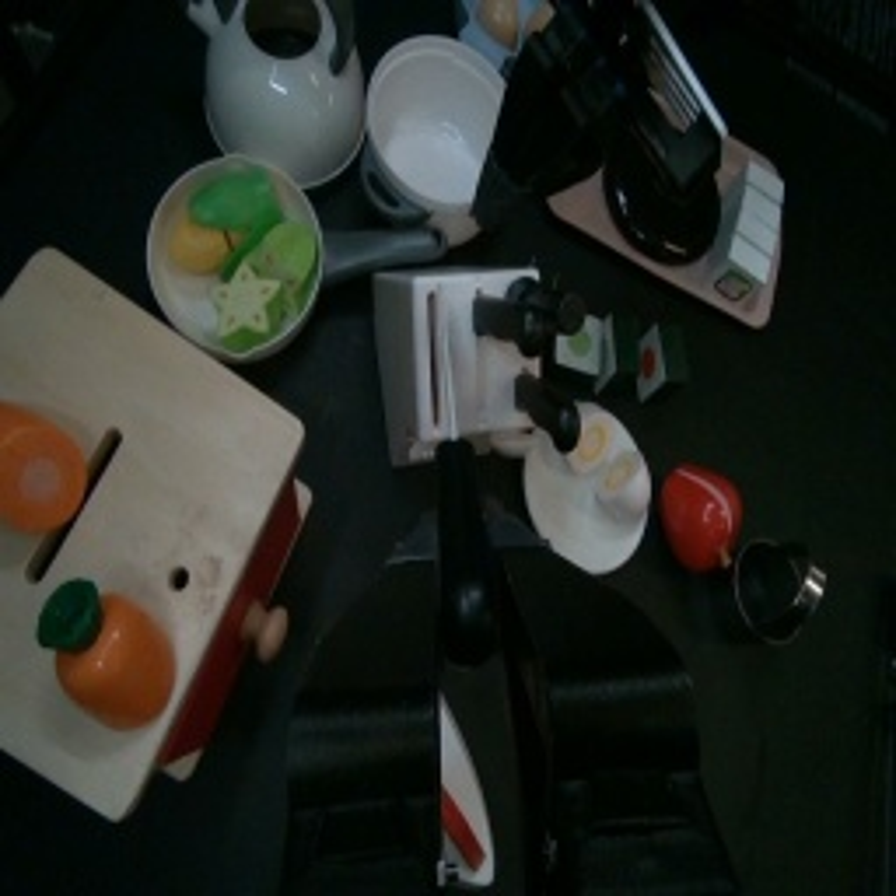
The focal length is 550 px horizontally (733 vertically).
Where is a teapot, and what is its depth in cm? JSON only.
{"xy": [285, 82], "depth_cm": 36.9}
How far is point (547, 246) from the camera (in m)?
0.44
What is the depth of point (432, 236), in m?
0.40
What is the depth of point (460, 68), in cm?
41.4
